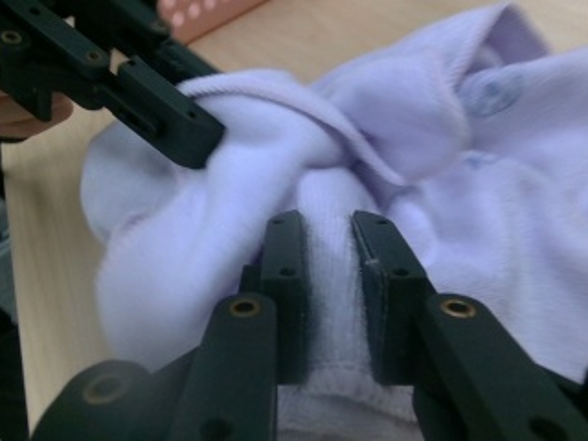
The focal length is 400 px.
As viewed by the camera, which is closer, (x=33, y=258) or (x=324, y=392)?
(x=324, y=392)

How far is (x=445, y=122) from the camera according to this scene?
0.137 metres

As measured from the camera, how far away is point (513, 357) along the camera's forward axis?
5.7 centimetres

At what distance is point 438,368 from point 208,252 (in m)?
0.064

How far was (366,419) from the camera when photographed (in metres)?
0.088

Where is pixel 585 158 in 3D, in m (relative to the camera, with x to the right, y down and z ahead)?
(0.119, -0.025, 0.162)

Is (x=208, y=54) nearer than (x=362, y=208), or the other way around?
(x=362, y=208)

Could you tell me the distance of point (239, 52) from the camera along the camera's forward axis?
311mm

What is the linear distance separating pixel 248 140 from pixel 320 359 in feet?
0.261

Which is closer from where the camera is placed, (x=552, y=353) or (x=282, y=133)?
(x=552, y=353)

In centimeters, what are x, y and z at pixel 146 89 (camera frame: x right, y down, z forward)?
(-4.7, -4.2, 12.6)

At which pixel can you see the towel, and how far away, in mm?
(491, 166), 168 mm

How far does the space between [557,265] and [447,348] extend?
90mm

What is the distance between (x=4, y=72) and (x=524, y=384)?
163 mm

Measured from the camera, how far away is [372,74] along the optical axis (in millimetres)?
147

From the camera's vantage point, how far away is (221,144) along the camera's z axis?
5.43 inches

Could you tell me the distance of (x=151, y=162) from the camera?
0.165 m

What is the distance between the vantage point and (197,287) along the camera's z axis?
0.325ft
